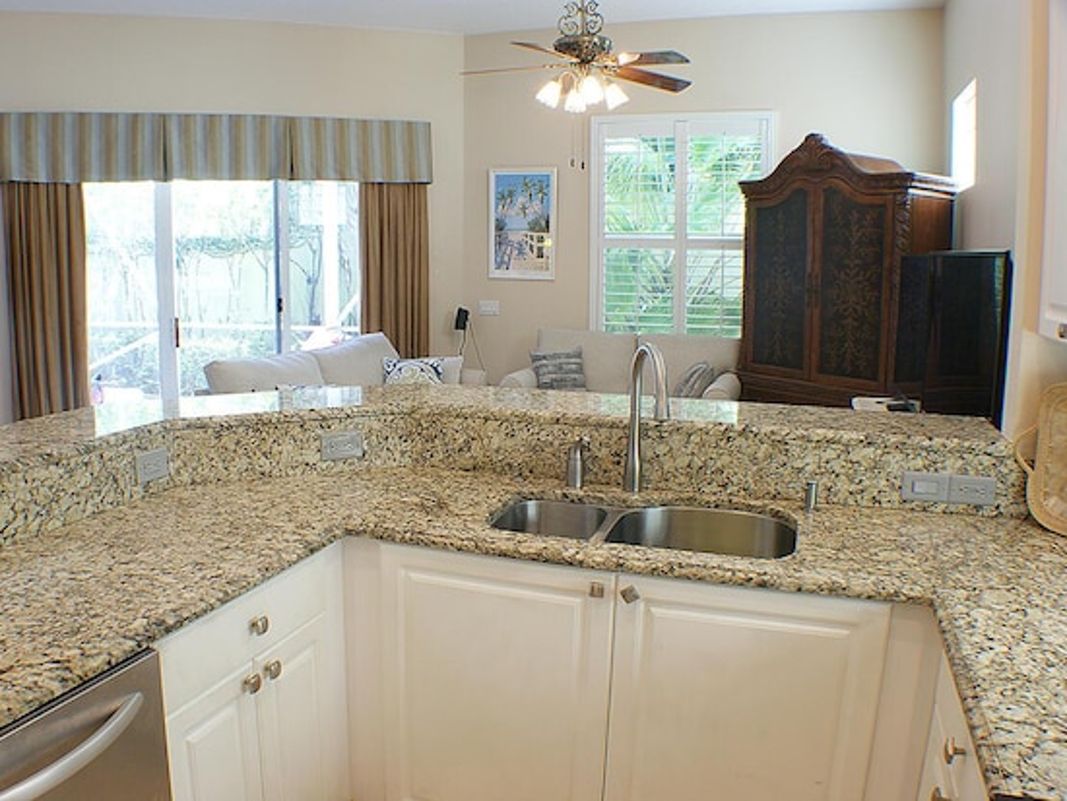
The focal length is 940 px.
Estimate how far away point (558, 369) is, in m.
6.250
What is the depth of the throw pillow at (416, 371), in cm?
583.6
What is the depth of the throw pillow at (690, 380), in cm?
584.4
